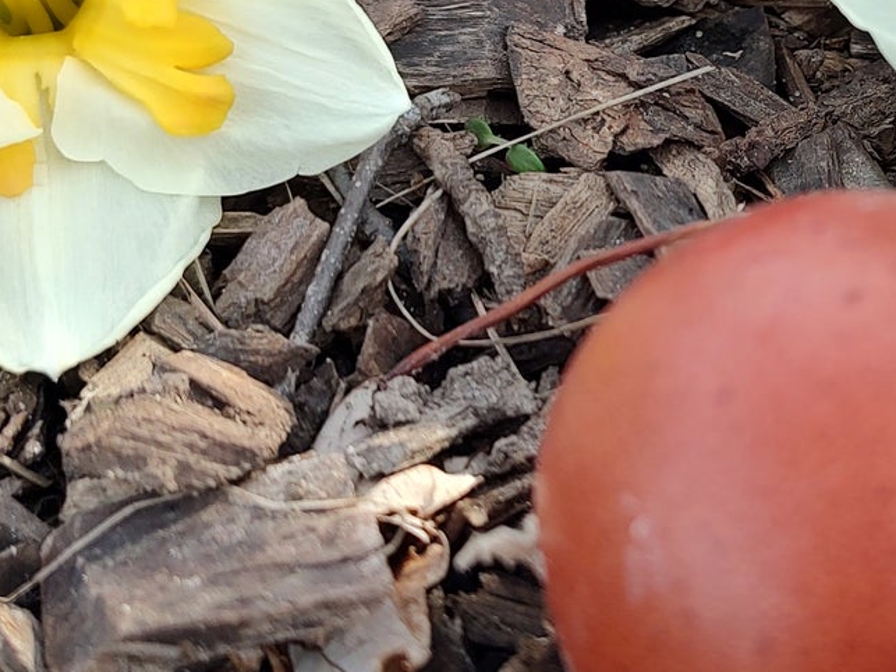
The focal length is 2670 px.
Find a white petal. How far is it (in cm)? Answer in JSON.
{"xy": [268, 64], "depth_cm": 24.7}
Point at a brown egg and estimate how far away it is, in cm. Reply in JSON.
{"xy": [868, 519], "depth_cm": 18.4}
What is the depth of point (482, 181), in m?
0.272
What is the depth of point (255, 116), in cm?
24.8
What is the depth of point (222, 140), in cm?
24.7
